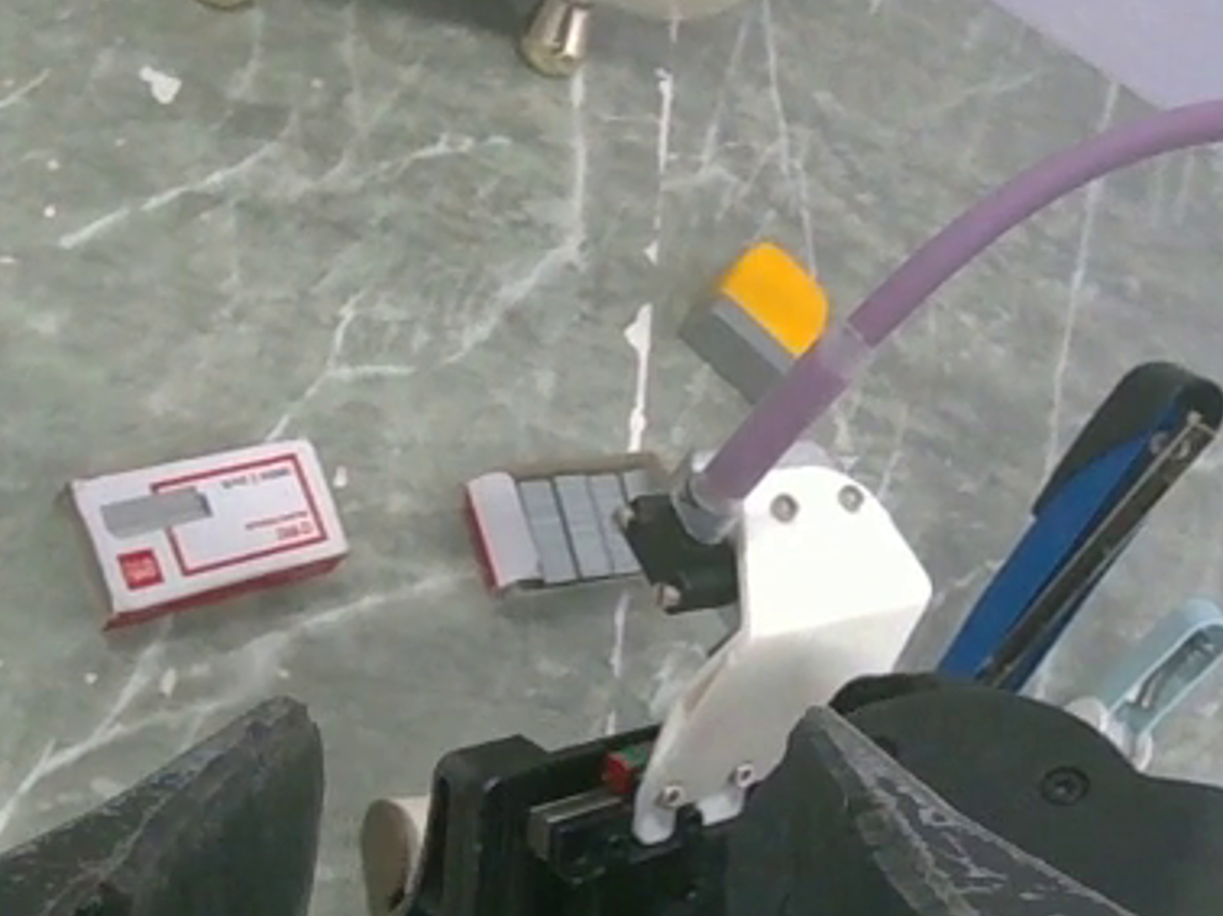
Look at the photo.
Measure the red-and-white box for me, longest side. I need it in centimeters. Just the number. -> 6.7
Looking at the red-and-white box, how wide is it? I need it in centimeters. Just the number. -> 3.8
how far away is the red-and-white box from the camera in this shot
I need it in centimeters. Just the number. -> 37.4
